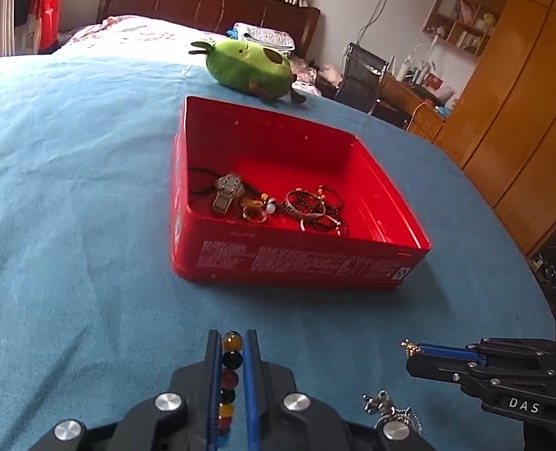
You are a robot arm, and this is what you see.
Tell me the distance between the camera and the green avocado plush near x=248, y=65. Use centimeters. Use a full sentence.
Measured from the camera, the green avocado plush near x=248, y=65 is 56.9 centimeters away.

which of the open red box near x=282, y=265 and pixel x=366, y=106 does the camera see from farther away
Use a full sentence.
Of the open red box near x=282, y=265 and pixel x=366, y=106, the camera is farther from pixel x=366, y=106.

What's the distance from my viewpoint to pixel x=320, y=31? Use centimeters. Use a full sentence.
Along the camera's viewing axis, pixel x=320, y=31 is 256.2 centimeters out.

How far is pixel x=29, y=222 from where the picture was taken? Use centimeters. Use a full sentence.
The image puts pixel x=29, y=222 at a depth of 22.6 centimeters.

